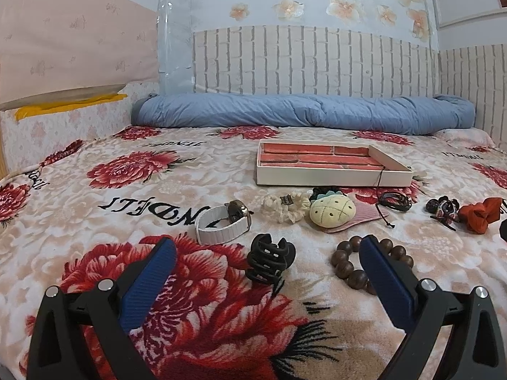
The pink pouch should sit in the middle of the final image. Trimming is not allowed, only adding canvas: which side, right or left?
right
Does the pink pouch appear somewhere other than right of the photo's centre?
no
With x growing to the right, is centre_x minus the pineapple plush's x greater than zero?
no
